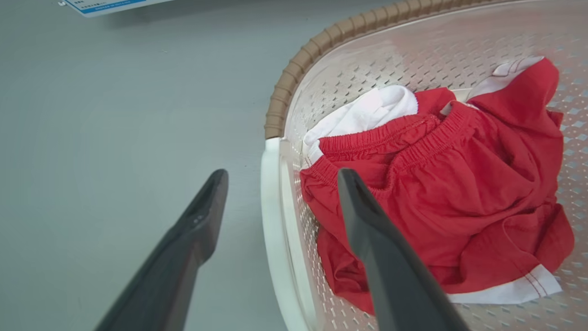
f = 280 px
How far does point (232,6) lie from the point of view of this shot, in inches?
12.2 inches
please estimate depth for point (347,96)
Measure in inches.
9.5 inches
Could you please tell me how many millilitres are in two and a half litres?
There are 2,500 millilitres in two and a half litres.
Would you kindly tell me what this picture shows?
A gripper's two dark fingers are over a pale basket holding crumpled red and white clothing.
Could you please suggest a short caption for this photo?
Red and white clothing in a basket
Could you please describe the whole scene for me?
A pale, perforated basket with a tan wrapped rim sits on a plain grey-green surface, with crumpled red and white clothing inside. Two dark, blurry gripper fingers reach in from the bottom of the view. Part of a blue and white object shows at the top left edge.
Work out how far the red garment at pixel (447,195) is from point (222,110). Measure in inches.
9.4 inches
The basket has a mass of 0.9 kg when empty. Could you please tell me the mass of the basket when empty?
0.9 kg
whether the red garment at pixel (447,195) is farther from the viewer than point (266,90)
no
